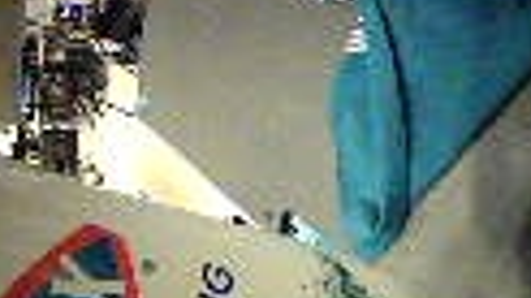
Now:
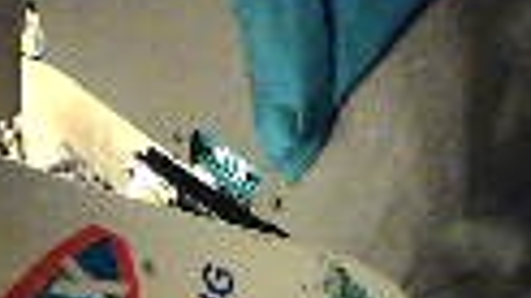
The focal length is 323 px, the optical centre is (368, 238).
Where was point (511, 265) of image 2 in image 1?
out of view
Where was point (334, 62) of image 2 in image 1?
[410, 167]
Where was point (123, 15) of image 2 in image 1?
[224, 100]
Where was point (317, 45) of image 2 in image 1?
[398, 152]
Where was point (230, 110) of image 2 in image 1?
[321, 199]
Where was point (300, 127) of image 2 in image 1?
[380, 219]
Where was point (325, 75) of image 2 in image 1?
[403, 177]
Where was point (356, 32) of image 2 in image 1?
[429, 142]
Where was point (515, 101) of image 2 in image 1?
out of view
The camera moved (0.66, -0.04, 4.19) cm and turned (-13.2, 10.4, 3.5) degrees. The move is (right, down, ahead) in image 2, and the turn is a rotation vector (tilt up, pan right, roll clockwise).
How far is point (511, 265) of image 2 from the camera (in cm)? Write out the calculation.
Match in image 1: out of view, so can't triangulate
Depth by eye ≈ 22.2 cm
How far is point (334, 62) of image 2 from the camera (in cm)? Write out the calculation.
Match in image 1: (410, 167)
Lens distortion: too large to triangulate
Depth by eye ≈ 19.8 cm
